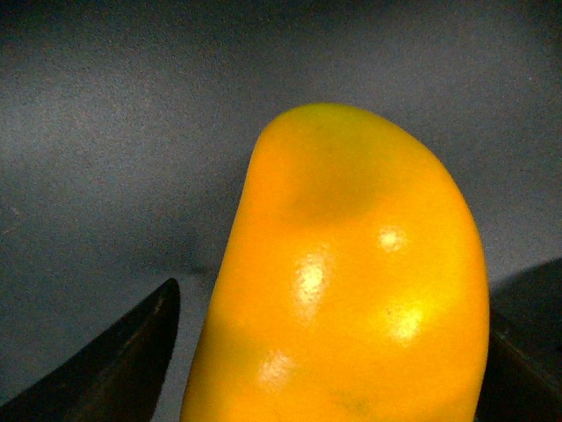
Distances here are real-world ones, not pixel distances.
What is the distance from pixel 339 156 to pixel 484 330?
4.4cm

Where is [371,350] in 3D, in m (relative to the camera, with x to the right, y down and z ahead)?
(0.016, 0.024, 0.061)

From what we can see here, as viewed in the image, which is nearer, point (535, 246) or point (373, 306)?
point (373, 306)

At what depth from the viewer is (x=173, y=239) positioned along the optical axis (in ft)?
0.35

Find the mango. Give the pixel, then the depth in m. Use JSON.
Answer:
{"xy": [351, 281], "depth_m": 0.063}

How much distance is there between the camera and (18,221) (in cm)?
10.8

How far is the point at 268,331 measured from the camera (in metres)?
0.07

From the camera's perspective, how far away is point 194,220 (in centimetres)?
10.6

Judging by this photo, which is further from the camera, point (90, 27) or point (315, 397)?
point (90, 27)

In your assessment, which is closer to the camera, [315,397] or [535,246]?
[315,397]

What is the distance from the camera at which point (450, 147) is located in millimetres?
100

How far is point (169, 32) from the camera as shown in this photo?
96 mm

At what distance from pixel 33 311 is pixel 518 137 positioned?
159mm

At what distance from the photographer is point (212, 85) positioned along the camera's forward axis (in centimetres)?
9.9

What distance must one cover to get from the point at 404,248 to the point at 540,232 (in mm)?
68

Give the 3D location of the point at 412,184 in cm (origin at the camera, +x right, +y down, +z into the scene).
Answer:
(2.5, -0.6, 6.6)

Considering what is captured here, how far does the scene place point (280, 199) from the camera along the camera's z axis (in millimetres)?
70

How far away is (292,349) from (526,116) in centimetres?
9.2
